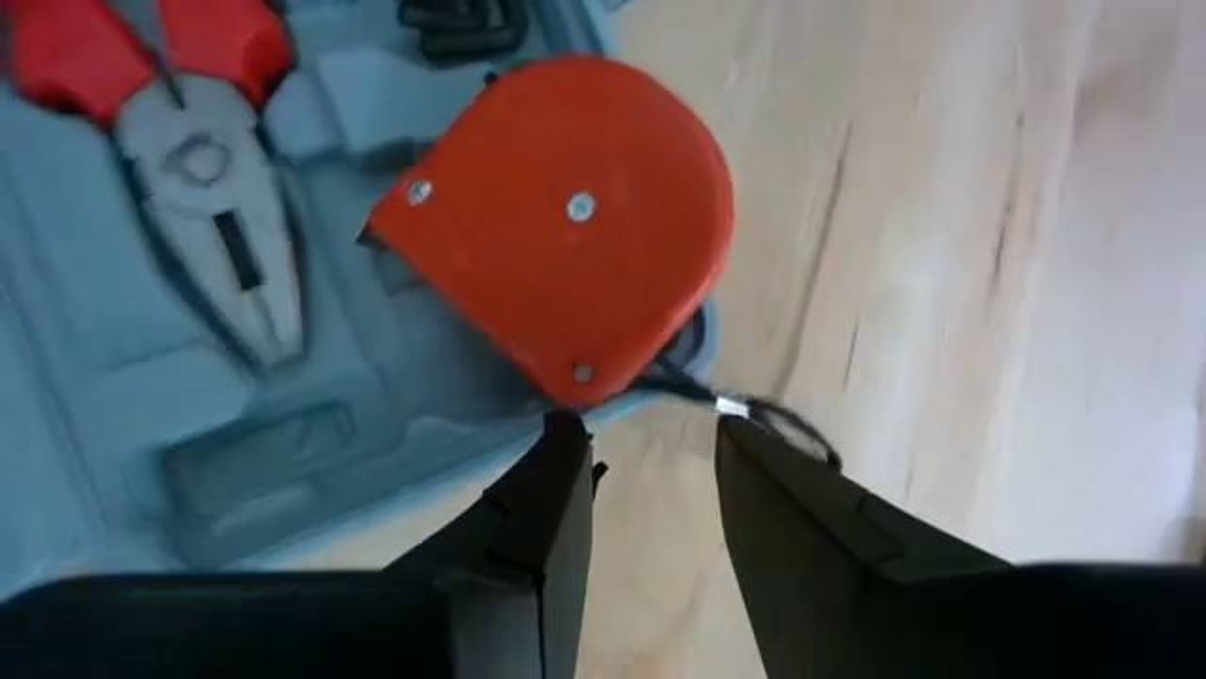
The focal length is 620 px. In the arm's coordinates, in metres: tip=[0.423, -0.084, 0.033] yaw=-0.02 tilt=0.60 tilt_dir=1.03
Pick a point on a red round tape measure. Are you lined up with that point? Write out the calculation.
Red round tape measure: at (554, 217)
Spot straight below the gripper: (591, 442)
Offset right in the picture: about -0.020 m
Offset up in the picture: about 0.040 m
Picture right, in the arm's axes = (cos(yaw), sin(yaw)) = (cos(-0.02), sin(-0.02)) = (1.000, -0.020)
Picture up, in the arm's axes = (-sin(yaw), cos(yaw)) = (0.020, 1.000)
Move = offset right * picture right + offset up * picture up = -0.020 * (1.000, -0.020) + 0.040 * (0.020, 1.000) = (-0.019, 0.040) m
Target = tip + move = (0.423, -0.084) + (-0.019, 0.040) = (0.404, -0.044) m
Length of the move = sqrt((-0.019)^2 + 0.040^2) = 0.044 m
Lined up (within 0.02 m)? 0.044 >= 0.02, so no
